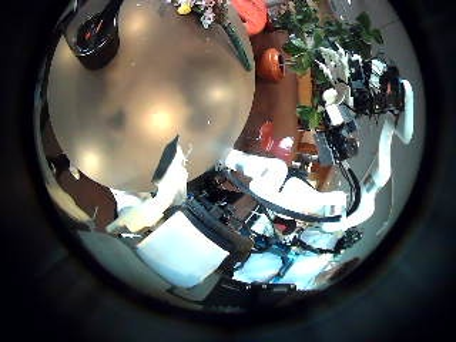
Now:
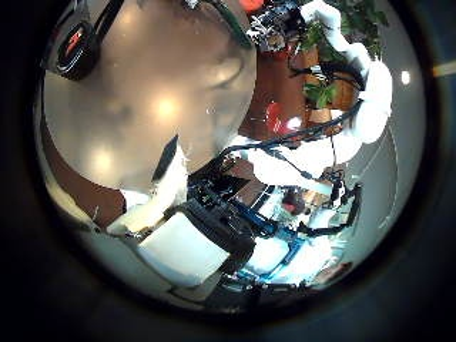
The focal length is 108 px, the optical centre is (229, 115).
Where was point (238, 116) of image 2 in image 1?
[236, 129]
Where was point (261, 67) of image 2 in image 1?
[258, 87]
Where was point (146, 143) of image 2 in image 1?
[146, 144]
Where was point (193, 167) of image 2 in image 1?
[189, 175]
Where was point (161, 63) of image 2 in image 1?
[172, 72]
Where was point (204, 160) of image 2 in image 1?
[200, 170]
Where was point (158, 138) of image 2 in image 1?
[160, 142]
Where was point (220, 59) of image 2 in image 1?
[223, 76]
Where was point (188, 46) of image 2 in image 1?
[198, 61]
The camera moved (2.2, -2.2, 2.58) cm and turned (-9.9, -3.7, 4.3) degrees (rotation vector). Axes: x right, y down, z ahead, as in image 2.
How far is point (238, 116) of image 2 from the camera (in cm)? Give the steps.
In image 1: (236, 129)
Lens distortion: small
Corrected for the turn = (236, 129) rotated by (9.9, 3.7, -4.3) degrees = (243, 109)
Disparity in y = 109 - 116 = -7 px, too small to triangulate
Depth ≈ 46.7 cm
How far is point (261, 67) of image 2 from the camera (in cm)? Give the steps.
In image 1: (258, 87)
Lens distortion: small
Corrected for the turn = (258, 87) rotated by (9.9, 3.7, -4.3) degrees = (265, 63)
Disparity in x = 265 - 261 = 4 px, too small to triangulate
Depth ≈ 183.7 cm
